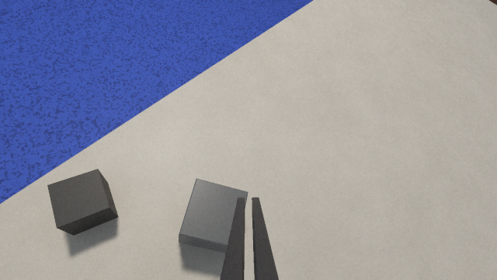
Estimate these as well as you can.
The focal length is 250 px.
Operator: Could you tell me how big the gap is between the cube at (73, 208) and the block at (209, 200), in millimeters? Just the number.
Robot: 63
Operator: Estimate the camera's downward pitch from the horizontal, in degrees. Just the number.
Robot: 57
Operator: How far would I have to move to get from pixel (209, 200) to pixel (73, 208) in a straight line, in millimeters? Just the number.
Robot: 112
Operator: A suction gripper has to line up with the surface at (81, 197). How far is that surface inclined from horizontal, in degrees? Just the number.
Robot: 0
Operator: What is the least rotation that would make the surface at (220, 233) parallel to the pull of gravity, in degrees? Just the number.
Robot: 90
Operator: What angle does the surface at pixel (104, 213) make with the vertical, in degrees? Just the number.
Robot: 1
